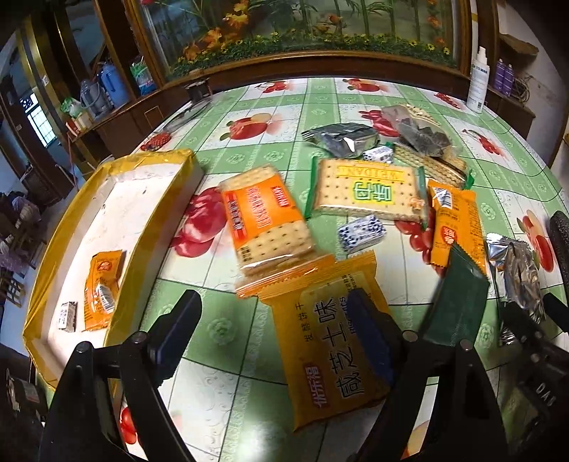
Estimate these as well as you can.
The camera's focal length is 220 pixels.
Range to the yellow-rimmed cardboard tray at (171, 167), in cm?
24.7 cm.
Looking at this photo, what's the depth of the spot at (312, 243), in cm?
15.1 cm.
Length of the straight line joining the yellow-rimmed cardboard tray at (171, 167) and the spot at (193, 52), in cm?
117.3 cm.
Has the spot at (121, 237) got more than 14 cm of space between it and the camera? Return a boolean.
True
